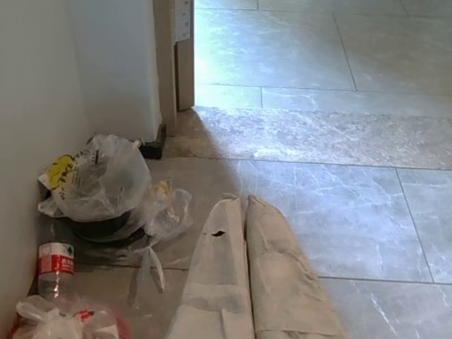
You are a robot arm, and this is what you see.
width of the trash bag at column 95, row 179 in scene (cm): 21.2
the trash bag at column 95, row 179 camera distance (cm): 85.8
